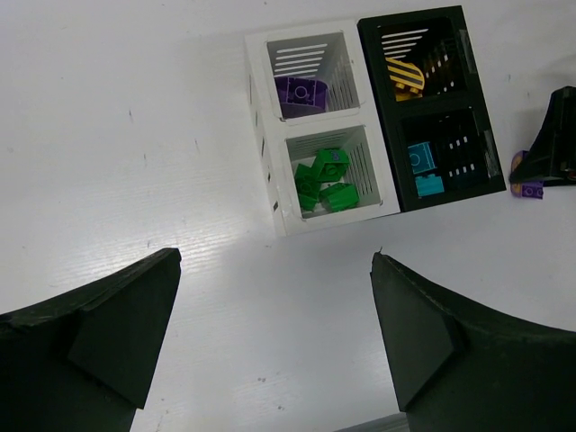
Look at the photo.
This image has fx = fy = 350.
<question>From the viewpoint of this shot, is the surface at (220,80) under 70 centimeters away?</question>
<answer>Yes.</answer>
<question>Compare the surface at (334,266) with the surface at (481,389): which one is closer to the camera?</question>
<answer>The nearer one is the surface at (481,389).</answer>
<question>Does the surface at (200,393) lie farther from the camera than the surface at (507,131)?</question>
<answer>No.</answer>
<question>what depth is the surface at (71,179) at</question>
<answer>It's 41.6 centimeters away.</answer>
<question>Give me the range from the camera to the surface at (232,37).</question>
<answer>Maybe 44.9 centimeters.</answer>
